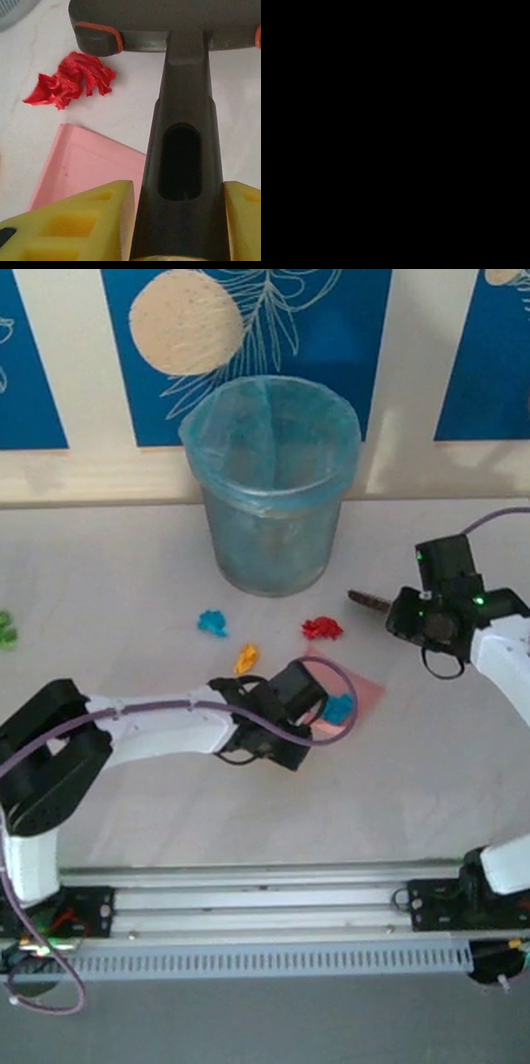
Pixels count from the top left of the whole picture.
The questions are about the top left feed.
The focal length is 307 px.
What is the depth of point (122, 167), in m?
0.256
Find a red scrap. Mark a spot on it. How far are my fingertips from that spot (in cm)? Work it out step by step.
Where the fingertips would meet: at (178, 196), depth ≈ 9.4 cm
Red scrap: at (70, 81), depth ≈ 24.8 cm
Forward = object depth − fingertip depth = 24.8 − 9.4 = 15.4 cm
Right of the fingertips ≈ -8.5 cm
Down from the fingertips ≈ -3.8 cm
Total distance = √(forward² + right² + down²) = √(15.4² + (-8.5)² + (-3.8)²) = 18.0 cm
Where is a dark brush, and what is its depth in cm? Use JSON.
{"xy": [191, 8], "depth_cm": 16.4}
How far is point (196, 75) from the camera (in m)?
0.123
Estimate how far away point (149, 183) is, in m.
0.086
